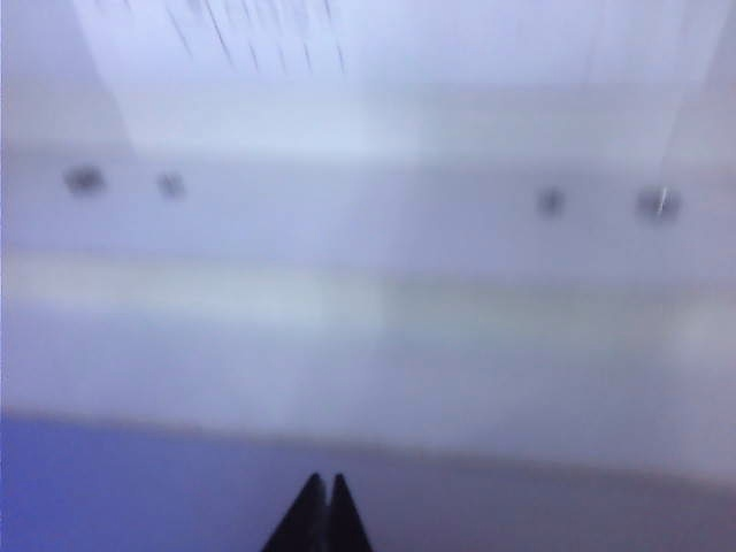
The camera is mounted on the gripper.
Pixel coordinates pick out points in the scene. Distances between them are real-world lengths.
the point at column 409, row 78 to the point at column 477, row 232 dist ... 5.6 cm
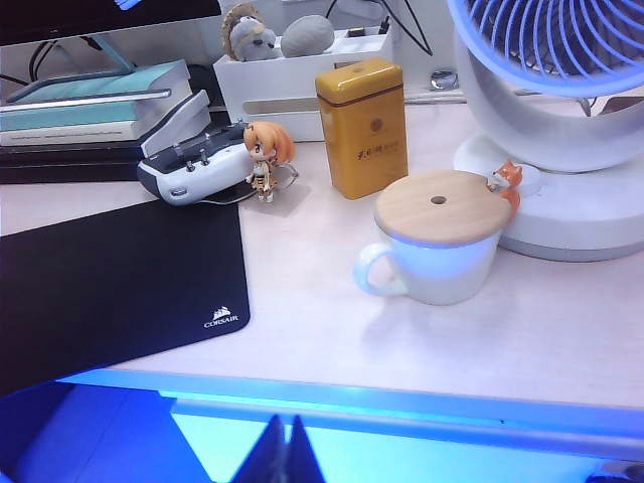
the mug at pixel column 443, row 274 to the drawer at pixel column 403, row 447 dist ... 14.0 cm
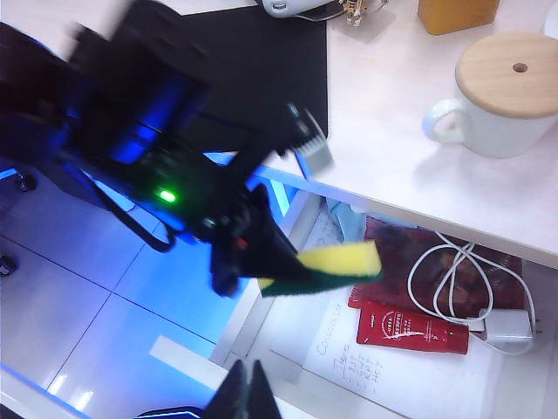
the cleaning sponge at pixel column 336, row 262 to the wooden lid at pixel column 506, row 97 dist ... 19.9 cm
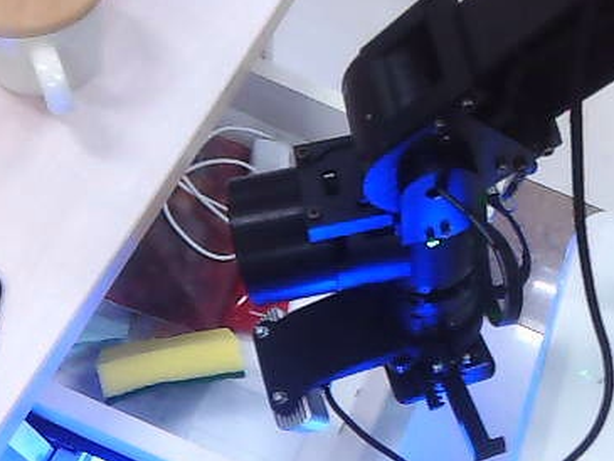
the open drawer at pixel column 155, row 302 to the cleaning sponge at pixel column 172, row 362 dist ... 8.3 cm
